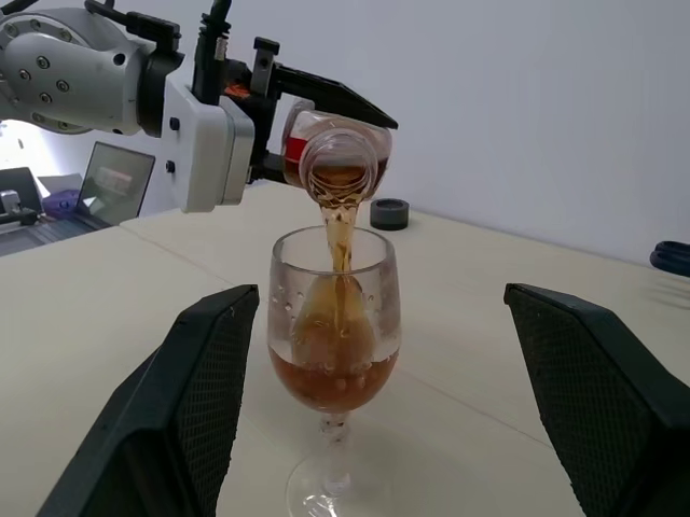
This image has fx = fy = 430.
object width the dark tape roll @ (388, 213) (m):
0.06
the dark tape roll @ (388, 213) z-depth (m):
0.68
